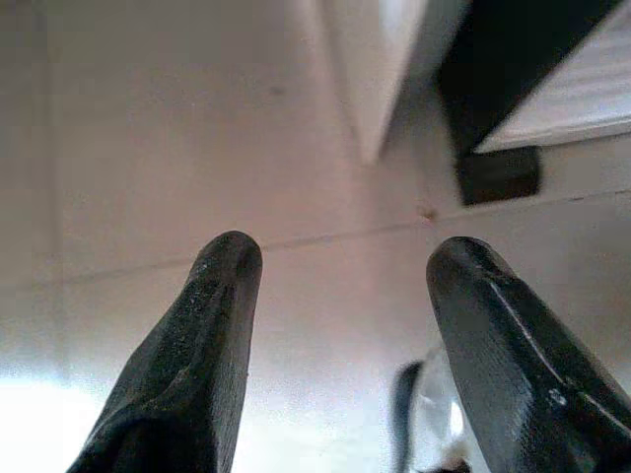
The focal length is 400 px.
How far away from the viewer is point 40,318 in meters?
0.544

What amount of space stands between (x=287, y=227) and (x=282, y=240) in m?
0.021

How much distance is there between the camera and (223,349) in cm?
6.5

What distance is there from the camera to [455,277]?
3.48 inches

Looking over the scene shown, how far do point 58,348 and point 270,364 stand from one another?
288 millimetres

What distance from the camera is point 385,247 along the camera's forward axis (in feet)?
1.851

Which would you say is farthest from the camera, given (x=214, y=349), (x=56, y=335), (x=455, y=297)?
(x=56, y=335)

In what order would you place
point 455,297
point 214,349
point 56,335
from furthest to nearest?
point 56,335
point 455,297
point 214,349

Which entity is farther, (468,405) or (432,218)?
(432,218)

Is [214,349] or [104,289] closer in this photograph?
[214,349]

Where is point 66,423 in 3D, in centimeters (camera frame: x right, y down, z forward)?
(-33.6, 25.1, 53.3)

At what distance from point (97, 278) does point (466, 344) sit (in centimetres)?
57.4

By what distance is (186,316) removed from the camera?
67 millimetres

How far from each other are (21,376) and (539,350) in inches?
26.22

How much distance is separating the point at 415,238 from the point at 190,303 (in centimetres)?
51.8

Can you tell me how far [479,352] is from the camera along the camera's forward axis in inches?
2.97

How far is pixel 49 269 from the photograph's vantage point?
0.549 meters

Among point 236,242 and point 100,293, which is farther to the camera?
point 100,293

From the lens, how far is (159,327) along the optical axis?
65 millimetres

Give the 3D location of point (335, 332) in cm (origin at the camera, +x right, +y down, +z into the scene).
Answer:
(2.5, 13.3, 55.3)

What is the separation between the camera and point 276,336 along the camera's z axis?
0.552 meters

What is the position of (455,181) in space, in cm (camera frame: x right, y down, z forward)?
(19.4, -7.7, 56.4)

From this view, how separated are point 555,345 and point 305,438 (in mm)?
544
